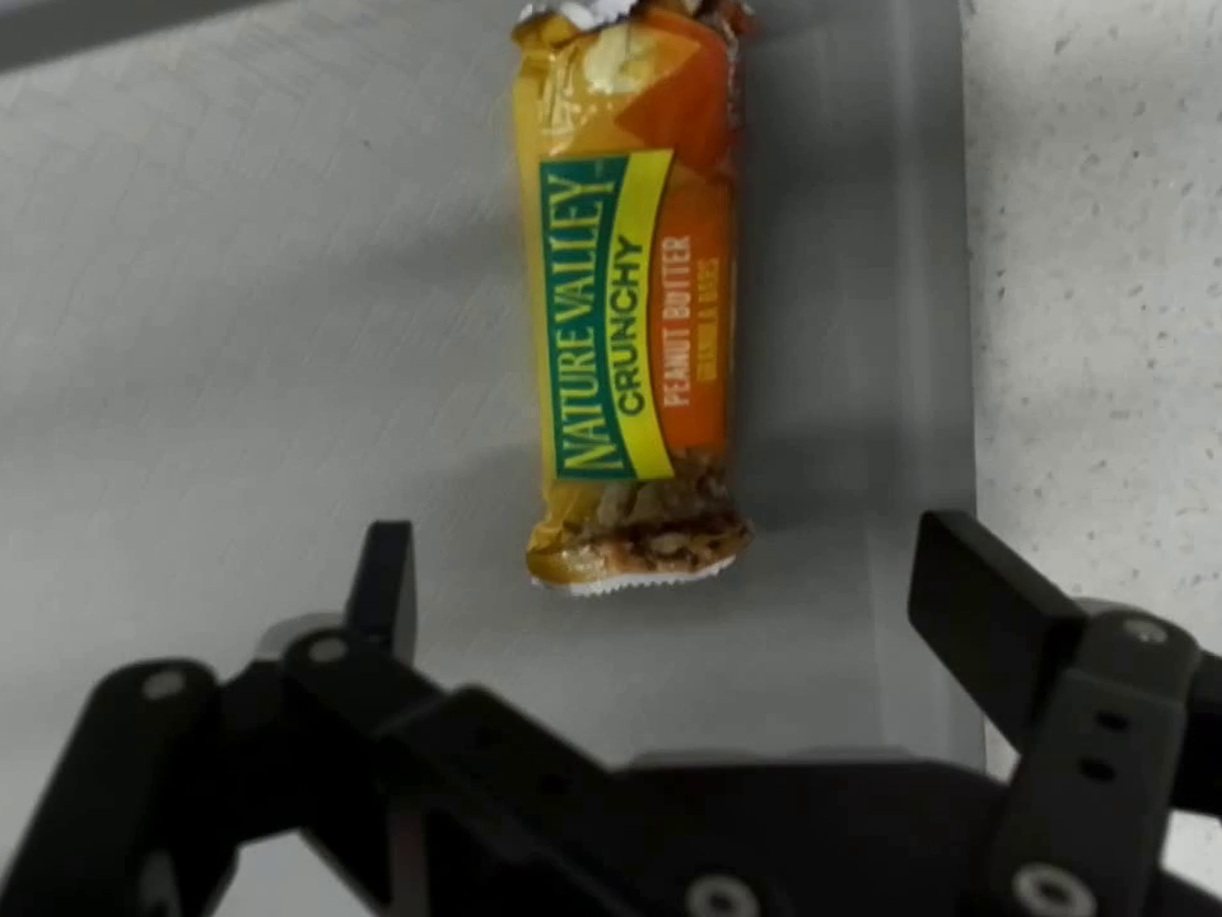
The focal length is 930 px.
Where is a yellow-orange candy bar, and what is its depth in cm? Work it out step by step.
Location: (625, 84)
Opposite edges: (531, 297), (732, 297)
Size in pixels = 732 - 531 = 201 px
True size ≈ 3.9 cm
Distance = focal length × true size / size in pixels = 930 × 3.9 / 201 = 18.0 cm
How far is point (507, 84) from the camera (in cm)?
18.8
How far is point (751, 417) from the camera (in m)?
0.219
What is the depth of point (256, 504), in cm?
22.6
